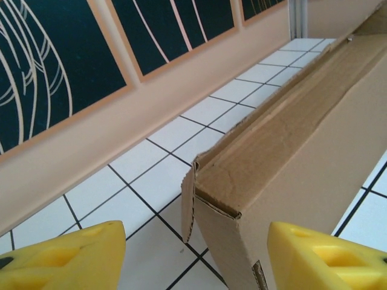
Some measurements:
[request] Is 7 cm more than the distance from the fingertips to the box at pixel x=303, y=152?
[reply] no
